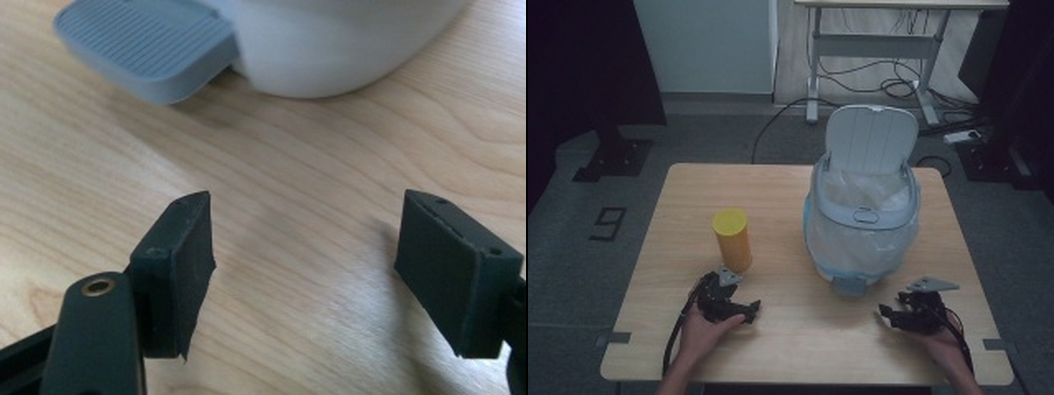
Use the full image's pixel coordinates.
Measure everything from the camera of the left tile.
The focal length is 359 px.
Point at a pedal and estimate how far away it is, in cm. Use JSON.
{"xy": [145, 45], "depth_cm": 11.8}
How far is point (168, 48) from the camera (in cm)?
11.6
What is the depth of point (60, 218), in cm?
12.6
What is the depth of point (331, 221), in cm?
11.5
